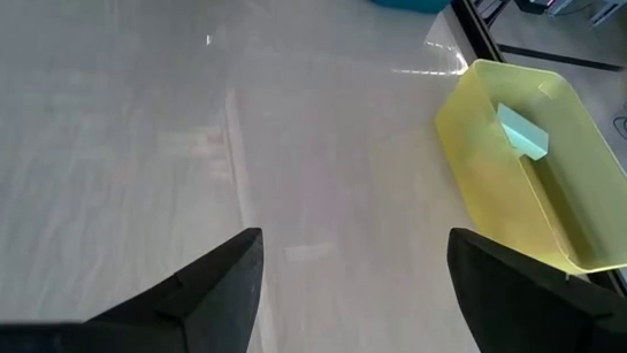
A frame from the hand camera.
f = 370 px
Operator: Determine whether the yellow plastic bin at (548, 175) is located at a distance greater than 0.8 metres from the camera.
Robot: no
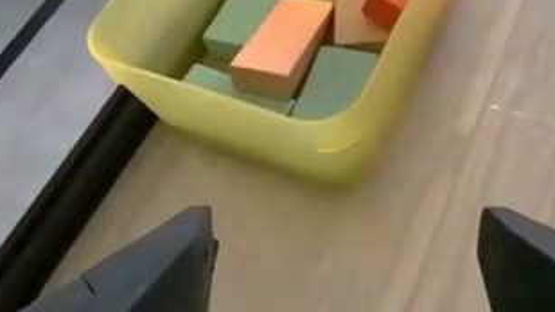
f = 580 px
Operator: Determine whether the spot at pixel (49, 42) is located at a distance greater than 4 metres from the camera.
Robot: no
